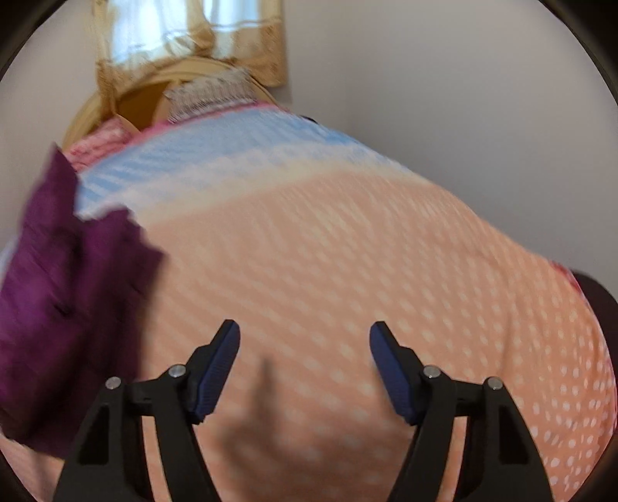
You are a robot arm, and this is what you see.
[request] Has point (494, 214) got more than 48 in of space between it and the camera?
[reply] No.
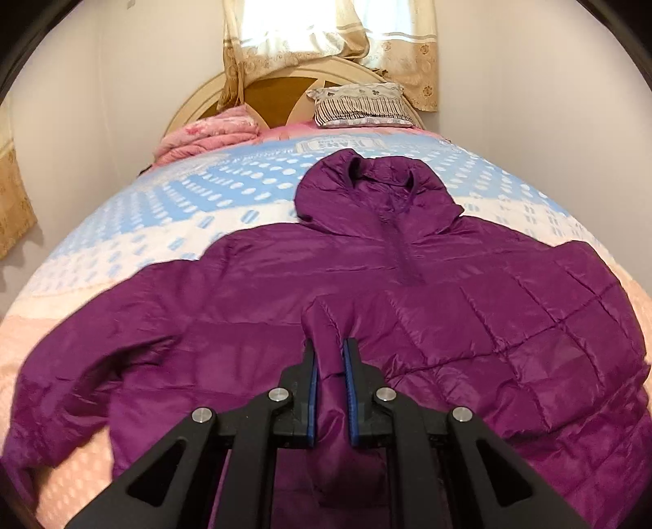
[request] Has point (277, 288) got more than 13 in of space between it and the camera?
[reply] No.
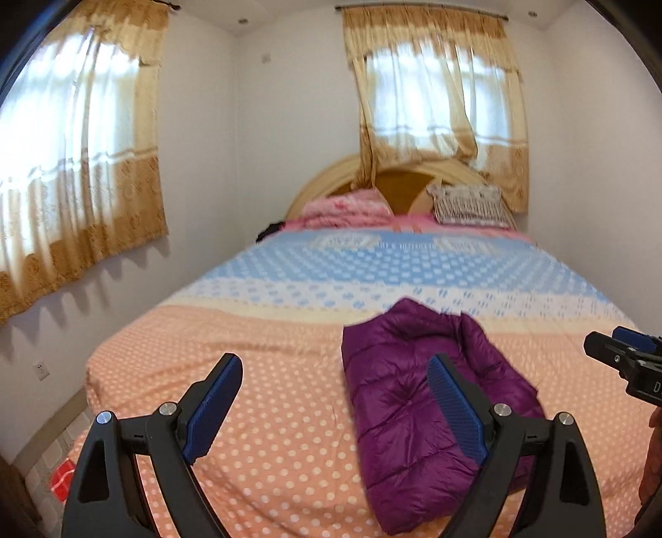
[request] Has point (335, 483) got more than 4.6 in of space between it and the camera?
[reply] Yes.
